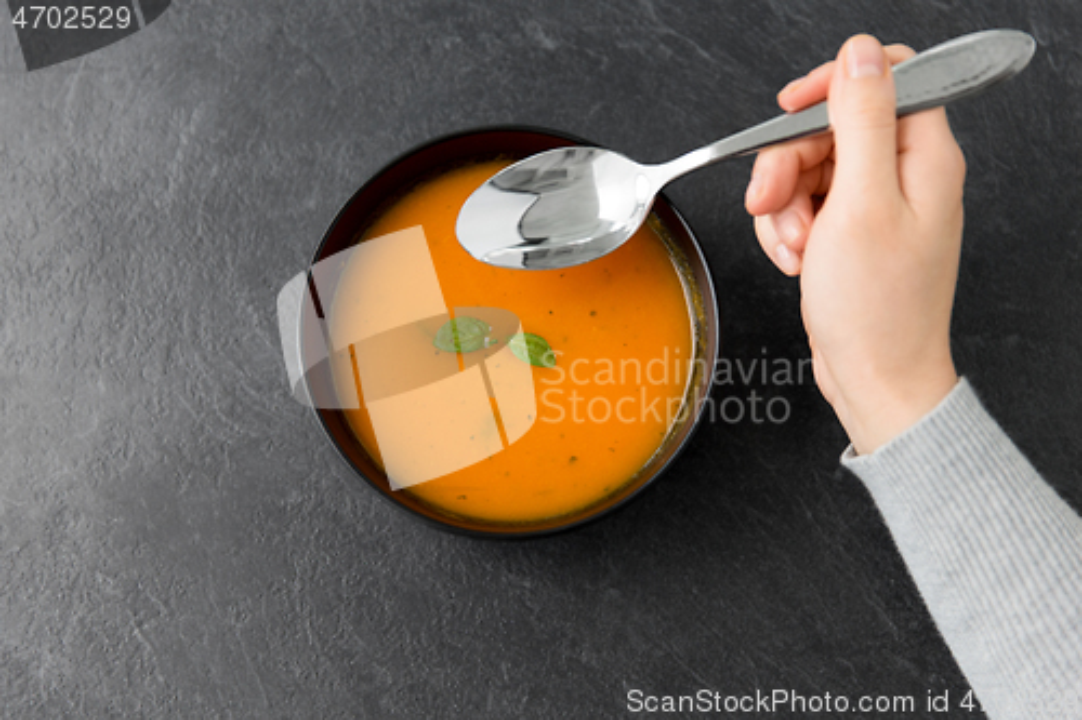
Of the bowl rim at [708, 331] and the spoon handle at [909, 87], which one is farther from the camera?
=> the bowl rim
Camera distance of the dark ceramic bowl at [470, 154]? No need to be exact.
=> 37 centimeters
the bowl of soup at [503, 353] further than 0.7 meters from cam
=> nope
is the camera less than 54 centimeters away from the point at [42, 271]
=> yep
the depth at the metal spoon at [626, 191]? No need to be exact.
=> 35 centimeters
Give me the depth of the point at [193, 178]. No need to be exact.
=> 40 centimeters
